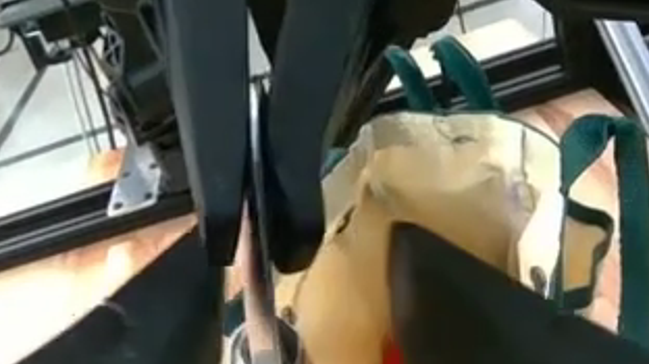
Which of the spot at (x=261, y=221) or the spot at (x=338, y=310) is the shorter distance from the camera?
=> the spot at (x=261, y=221)
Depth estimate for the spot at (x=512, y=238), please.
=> ~40.8cm
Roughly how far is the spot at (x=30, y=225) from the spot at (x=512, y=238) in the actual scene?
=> ~53.9cm
